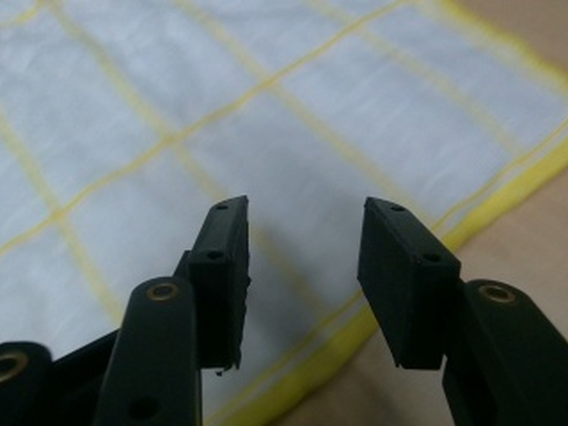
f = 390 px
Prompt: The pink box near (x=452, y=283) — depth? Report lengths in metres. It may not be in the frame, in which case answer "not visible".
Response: not visible

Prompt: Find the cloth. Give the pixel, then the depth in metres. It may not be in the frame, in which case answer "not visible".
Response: (x=112, y=116), 0.195 m

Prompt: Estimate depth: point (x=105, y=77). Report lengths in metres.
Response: around 0.205 m

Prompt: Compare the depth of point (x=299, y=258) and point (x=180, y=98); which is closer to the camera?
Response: point (x=299, y=258)

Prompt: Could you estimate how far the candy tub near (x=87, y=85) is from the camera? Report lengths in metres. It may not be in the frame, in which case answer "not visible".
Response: not visible

